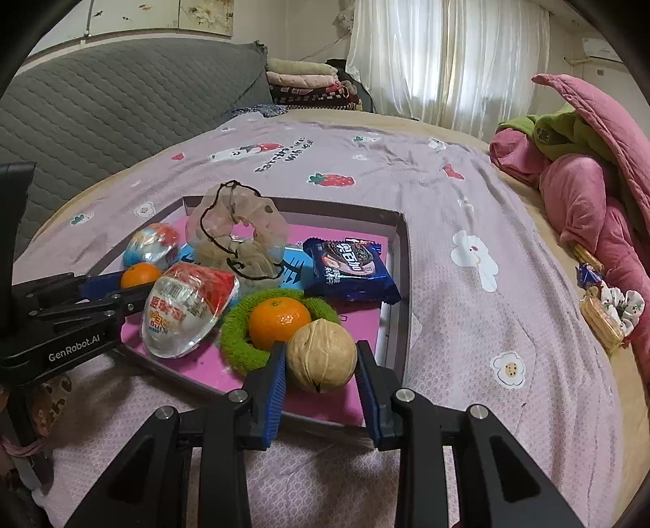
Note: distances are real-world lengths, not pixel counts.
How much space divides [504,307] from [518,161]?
70.2 cm

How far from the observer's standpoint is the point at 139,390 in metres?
0.130

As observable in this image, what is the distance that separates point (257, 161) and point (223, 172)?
80mm

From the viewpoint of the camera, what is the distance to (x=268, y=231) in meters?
0.204

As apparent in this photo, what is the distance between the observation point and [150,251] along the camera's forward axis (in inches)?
7.01

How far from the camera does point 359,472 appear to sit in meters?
0.106

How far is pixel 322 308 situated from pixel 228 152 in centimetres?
54.0

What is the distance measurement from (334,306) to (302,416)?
10.0 cm

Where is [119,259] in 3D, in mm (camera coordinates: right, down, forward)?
(-238, -29, 219)

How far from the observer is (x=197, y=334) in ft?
0.451

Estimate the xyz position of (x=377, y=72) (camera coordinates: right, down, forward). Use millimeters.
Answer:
(542, -2090, 1759)

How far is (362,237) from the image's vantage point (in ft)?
0.868

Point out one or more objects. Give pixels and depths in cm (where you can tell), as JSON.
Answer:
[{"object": "small orange", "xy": [278, 321], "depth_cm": 14.2}, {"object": "green scrunchie", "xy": [236, 337], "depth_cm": 14.4}, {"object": "red-and-white wrapped egg", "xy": [187, 309], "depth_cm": 13.3}, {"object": "blue cookie packet", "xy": [349, 272], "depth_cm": 17.2}, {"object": "sheer beige scrunchie", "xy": [238, 240]}, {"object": "walnut", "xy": [322, 353], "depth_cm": 10.0}]

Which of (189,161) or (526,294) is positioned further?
(189,161)

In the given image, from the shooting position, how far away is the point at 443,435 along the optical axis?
61 millimetres

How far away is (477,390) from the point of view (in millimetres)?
140

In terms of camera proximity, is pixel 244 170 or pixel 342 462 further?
pixel 244 170

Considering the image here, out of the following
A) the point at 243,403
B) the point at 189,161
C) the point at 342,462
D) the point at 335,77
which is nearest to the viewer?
the point at 243,403
